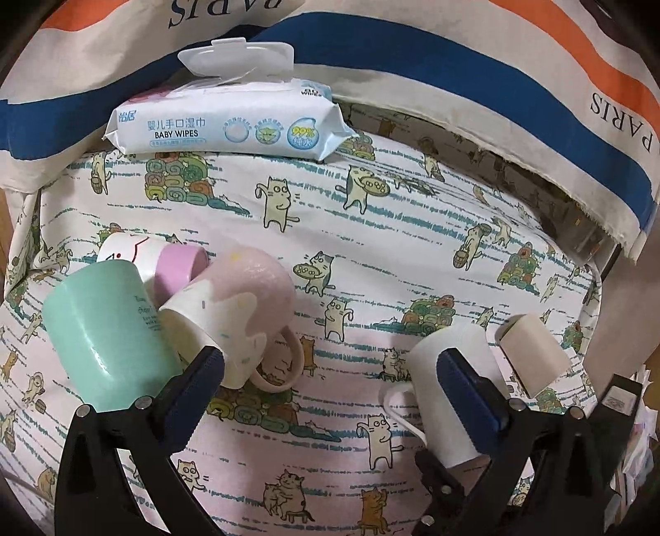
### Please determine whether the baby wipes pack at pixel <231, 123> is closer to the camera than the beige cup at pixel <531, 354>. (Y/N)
Y.

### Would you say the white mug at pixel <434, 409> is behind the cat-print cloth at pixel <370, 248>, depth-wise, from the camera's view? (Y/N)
N.

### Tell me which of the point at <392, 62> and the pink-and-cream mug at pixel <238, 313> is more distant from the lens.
The point at <392, 62>.

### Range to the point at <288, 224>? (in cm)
22.0 cm.

